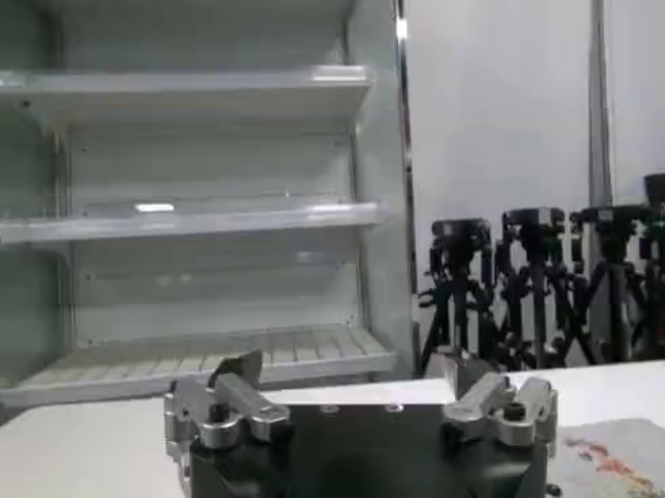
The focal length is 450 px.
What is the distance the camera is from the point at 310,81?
45.09 inches

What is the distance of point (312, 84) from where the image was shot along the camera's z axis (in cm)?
114.8

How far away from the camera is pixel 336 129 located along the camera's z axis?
4.890ft

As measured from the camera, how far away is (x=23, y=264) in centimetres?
115.6

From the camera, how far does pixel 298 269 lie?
145.0cm

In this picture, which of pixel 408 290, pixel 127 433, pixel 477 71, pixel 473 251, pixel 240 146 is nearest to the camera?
pixel 127 433

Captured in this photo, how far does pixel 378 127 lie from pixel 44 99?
0.846 meters

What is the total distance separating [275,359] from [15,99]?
90.7cm

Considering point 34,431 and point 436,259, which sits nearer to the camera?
point 34,431

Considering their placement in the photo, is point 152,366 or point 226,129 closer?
point 152,366

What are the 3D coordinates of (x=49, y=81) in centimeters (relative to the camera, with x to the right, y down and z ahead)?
(-66.8, -39.5, 104.2)

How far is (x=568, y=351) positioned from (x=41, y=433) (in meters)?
1.403

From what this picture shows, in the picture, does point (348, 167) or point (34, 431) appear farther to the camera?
point (348, 167)

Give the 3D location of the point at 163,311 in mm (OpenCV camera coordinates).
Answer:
(-527, 196, 1378)

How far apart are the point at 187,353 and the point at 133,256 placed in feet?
1.235

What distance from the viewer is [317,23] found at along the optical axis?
1488 mm

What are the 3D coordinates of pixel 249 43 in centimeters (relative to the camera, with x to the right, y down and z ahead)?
(-26.9, -66.7, 145.5)

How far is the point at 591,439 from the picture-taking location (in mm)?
488

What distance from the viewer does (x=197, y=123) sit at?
4.522ft

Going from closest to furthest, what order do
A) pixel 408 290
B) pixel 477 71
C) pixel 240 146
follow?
pixel 408 290 → pixel 240 146 → pixel 477 71

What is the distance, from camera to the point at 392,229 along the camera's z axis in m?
1.125

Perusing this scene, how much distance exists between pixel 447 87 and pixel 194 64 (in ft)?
3.164

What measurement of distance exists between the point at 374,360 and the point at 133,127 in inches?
39.53
